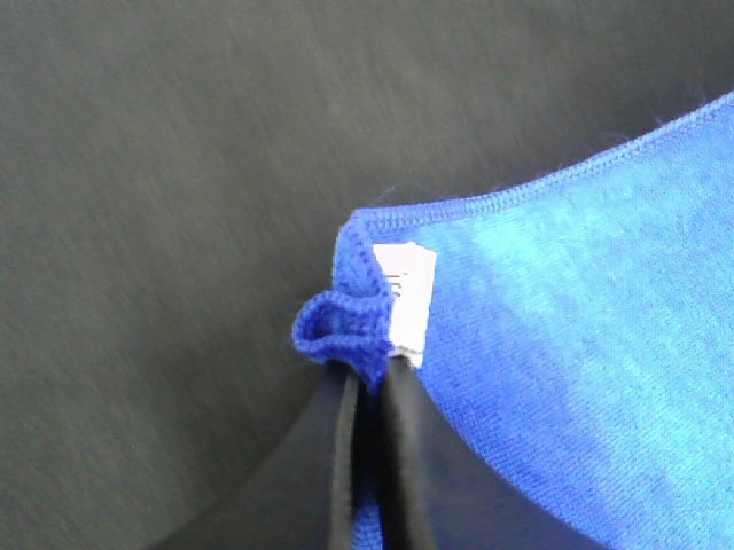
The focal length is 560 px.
From where this photo was taken, how far away is the point at [240, 521]? A rough figure will do. Answer in a sentence.
Answer:
The estimated depth of the point at [240, 521] from the camera is 6 cm.
From where this photo was taken, how far away is the point at [283, 474]? A rough figure will do. Answer in a sentence.
Answer:
The point at [283, 474] appears at a camera distance of 8 cm.
Estimate the camera's range to the point at [338, 391]. A rough figure will do. Answer in a sentence.
Answer:
The point at [338, 391] is at a depth of 10 cm.
How much distance lies between the point at [338, 391] and the point at [240, 521], point to point? A rough figure will do. Answer in a sentence.
Answer:
The point at [240, 521] lies at a distance from the point at [338, 391] of about 4 cm.
Work out how far the point at [439, 520] is from the point at [533, 520]. A rough figure will do. Answer in a sentence.
Answer:
In the real scene, the point at [439, 520] and the point at [533, 520] are separated by 1 cm, point to point.
Work out how far the point at [435, 471] is from the camera's viewpoint. A rough figure will do. Answer in a sentence.
Answer:
From the lens, the point at [435, 471] is about 8 cm away.
What is the depth value of the point at [439, 520]? A rough figure will do. Answer in a sentence.
Answer:
From the viewpoint of this photo, the point at [439, 520] is 6 cm away.
From this vantage point, how far off is the point at [533, 520]? A rough figure will do. Answer in a sentence.
Answer:
The estimated depth of the point at [533, 520] from the camera is 6 cm.
